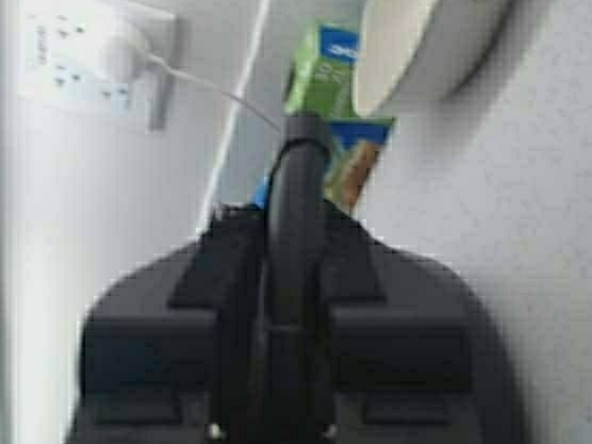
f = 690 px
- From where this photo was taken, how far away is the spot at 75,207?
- about 0.618 metres
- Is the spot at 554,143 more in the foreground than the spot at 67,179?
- yes
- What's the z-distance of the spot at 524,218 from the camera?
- about 0.187 metres
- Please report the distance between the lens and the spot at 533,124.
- about 0.194 metres
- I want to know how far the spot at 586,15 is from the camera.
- about 0.178 metres
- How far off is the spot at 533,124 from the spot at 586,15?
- about 0.032 metres
